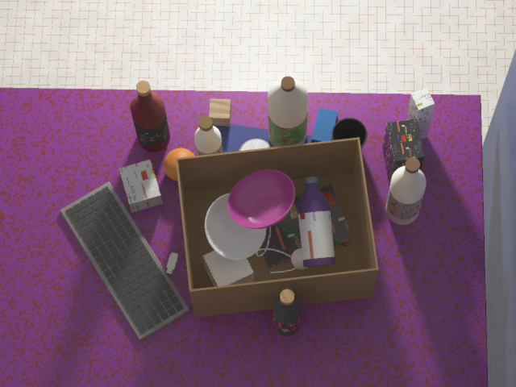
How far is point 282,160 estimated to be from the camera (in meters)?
3.472

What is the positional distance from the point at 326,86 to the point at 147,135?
99.5 cm

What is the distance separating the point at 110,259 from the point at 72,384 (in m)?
0.293

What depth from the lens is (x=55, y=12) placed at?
4.499 metres

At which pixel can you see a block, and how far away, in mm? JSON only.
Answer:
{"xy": [324, 125], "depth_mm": 3625}

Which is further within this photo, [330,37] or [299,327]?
[330,37]

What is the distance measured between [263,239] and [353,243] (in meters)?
0.230

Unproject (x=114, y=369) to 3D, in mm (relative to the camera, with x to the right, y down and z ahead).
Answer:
(-316, 389, 3472)

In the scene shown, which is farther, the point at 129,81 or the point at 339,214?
the point at 129,81

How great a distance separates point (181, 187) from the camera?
3477 millimetres

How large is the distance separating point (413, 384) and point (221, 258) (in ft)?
1.655

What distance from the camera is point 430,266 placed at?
3537 mm

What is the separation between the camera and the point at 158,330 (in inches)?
137.66

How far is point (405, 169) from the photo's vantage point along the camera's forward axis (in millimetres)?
3309

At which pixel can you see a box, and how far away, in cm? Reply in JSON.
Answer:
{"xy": [421, 110], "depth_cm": 344.6}

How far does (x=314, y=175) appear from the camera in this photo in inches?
141.47

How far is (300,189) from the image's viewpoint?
11.803ft

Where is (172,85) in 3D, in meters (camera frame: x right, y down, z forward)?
(-0.241, -0.303, 4.420)
